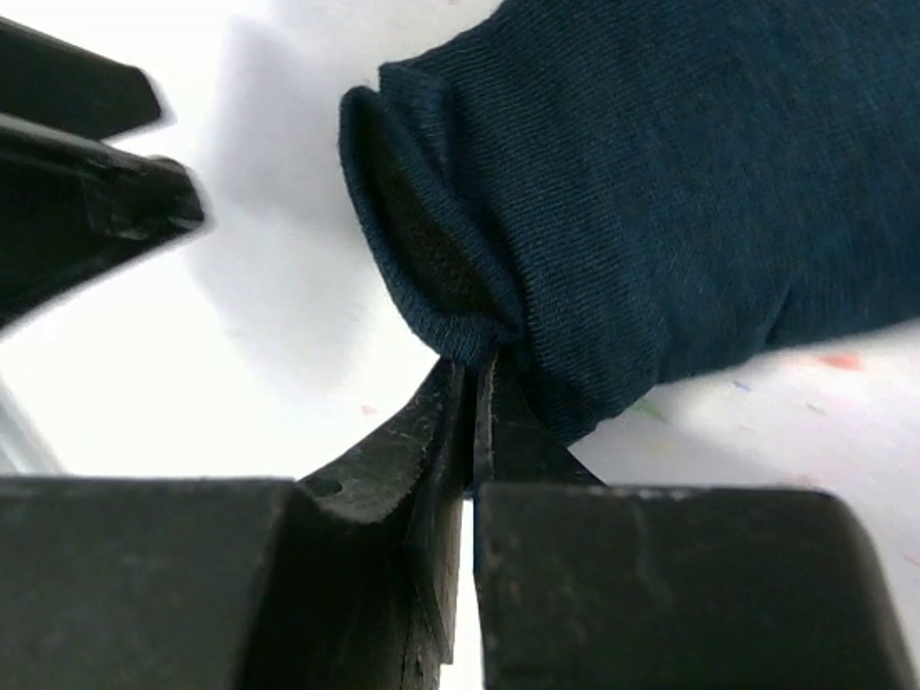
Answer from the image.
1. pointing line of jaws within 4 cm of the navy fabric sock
no
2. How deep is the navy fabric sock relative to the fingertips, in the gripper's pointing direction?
About 1.2 cm.
